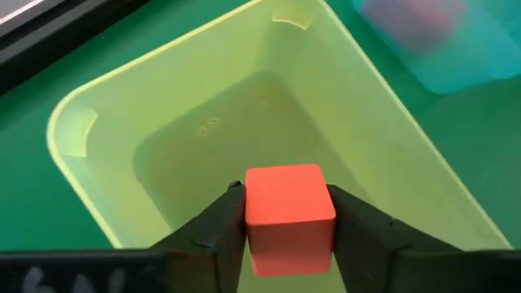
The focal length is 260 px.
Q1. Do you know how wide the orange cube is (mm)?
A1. About 28 mm, judging by the image.

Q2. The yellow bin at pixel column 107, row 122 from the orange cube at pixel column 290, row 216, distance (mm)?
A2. Roughly 88 mm.

